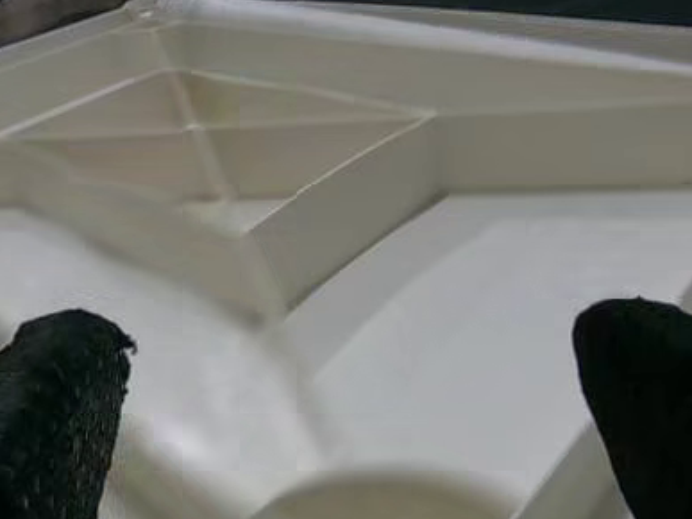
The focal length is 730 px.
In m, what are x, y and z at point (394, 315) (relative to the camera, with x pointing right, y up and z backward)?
(0.014, -0.016, -0.210)

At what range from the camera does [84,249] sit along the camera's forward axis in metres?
0.26

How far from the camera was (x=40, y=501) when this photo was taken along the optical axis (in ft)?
0.21

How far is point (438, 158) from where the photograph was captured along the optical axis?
0.26 meters

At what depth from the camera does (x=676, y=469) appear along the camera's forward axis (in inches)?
3.05

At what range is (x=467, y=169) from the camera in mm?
259

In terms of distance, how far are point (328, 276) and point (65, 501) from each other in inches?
6.25

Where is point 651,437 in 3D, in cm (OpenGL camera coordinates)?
(3.4, -2.0, -8.3)

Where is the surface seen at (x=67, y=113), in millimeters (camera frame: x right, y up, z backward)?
(-125, 65, -325)

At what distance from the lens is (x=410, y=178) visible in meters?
0.25

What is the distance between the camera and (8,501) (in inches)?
2.36

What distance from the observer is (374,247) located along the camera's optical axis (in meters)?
0.24

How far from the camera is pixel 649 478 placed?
0.08 metres

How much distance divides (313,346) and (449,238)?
64 mm

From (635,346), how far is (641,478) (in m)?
0.01
